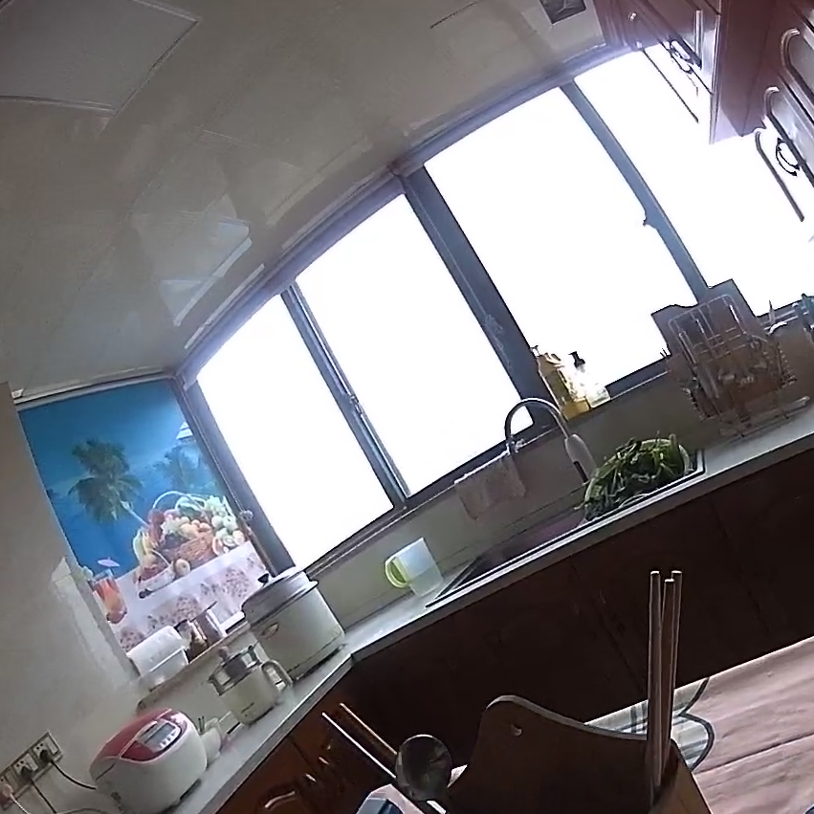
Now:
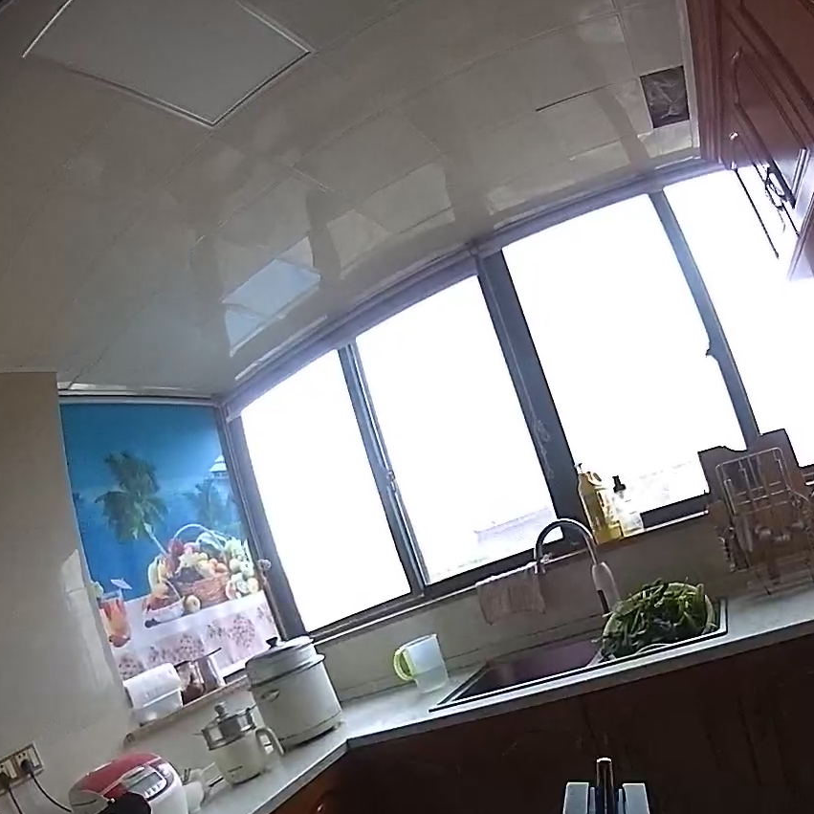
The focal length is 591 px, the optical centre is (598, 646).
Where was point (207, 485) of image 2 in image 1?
[176, 453]
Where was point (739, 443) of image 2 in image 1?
[690, 300]
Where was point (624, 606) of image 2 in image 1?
[601, 471]
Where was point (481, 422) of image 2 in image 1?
[433, 330]
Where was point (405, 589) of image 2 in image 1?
[387, 506]
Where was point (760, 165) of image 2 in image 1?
[663, 37]
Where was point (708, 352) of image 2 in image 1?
[645, 222]
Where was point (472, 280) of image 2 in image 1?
[399, 200]
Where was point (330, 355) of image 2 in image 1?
[273, 301]
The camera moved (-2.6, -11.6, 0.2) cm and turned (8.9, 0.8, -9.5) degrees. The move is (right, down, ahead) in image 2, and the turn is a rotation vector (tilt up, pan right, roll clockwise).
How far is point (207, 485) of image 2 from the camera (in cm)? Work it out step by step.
In image 1: (176, 453)
Lens distortion: too large to triangulate
Estimated depth ≈ 197.7 cm
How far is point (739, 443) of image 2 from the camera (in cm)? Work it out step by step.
In image 1: (690, 300)
Lens distortion: too large to triangulate
Estimated depth ≈ 183.2 cm
